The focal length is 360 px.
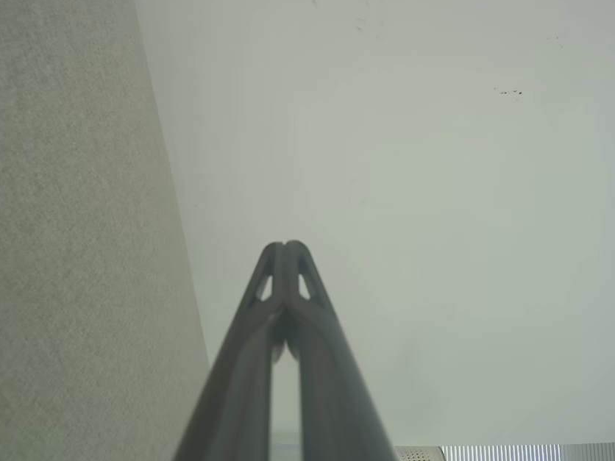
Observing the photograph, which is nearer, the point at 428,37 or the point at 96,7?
the point at 96,7

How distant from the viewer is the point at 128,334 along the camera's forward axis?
0.878ft

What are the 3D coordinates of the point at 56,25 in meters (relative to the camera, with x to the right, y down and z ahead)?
(-0.137, -0.112, 0.185)

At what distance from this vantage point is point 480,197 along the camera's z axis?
1.882 feet

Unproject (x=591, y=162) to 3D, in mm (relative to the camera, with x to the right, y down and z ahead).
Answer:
(432, -104, 544)

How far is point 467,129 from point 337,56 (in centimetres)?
21.7

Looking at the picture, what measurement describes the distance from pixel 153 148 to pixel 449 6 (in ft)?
1.374

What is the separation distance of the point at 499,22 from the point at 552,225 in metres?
0.330

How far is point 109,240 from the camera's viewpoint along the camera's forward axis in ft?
0.793

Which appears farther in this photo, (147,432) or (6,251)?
(147,432)

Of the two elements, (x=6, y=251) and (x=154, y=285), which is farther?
(x=154, y=285)

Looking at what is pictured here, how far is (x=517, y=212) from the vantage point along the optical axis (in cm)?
58.4

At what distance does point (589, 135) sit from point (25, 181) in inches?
26.50

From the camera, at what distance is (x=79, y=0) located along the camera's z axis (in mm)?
206

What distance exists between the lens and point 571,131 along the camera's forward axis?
0.526m

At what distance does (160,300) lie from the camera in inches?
13.02

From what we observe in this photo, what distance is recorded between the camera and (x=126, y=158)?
0.265 metres

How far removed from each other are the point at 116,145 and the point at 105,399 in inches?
6.99

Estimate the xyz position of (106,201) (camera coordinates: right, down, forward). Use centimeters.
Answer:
(-13.6, -2.0, 23.6)

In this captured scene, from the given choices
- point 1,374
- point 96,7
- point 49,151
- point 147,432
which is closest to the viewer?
point 1,374

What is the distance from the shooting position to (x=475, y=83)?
1.646ft

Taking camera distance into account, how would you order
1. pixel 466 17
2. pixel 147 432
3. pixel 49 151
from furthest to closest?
pixel 466 17 > pixel 147 432 > pixel 49 151

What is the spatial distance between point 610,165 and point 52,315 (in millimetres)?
717
